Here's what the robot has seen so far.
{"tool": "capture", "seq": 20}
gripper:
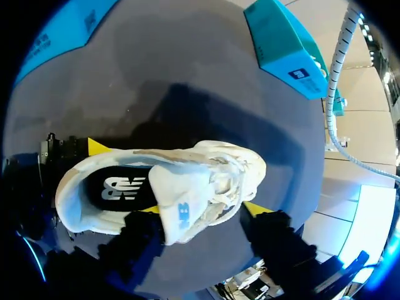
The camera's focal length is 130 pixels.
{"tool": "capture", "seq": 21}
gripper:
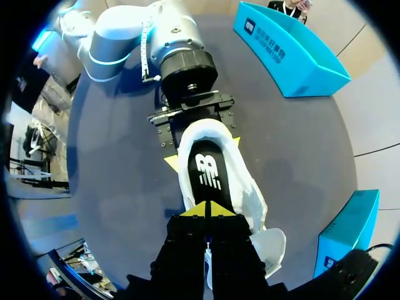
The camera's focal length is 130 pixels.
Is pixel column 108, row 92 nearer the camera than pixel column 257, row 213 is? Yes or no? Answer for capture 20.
no

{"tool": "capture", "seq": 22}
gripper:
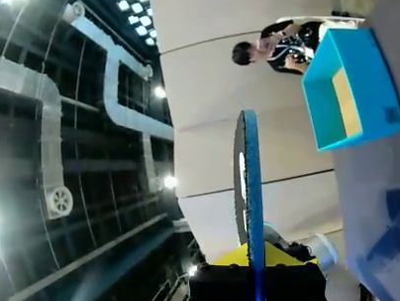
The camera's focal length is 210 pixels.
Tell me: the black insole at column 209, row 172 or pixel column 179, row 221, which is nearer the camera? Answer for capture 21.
pixel column 179, row 221

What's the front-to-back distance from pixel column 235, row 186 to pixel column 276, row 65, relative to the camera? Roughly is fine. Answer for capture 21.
0.07m

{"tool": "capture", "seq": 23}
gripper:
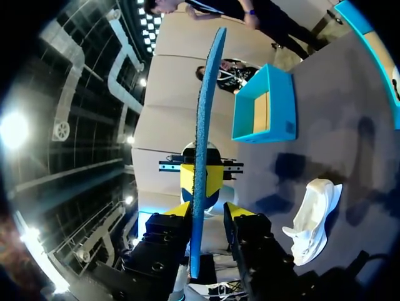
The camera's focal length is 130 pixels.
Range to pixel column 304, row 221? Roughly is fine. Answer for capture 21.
0.23m

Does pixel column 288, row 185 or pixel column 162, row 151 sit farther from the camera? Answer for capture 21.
pixel column 288, row 185

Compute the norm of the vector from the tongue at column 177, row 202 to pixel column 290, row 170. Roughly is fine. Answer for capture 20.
0.39m

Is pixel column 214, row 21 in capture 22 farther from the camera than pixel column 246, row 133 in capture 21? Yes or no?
yes

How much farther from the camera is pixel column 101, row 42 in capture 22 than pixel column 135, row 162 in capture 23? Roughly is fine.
3.17m

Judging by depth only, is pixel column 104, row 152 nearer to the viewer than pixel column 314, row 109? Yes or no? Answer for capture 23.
no

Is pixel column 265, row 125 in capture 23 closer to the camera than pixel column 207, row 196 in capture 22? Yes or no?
yes

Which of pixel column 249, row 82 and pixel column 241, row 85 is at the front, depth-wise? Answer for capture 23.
pixel column 249, row 82

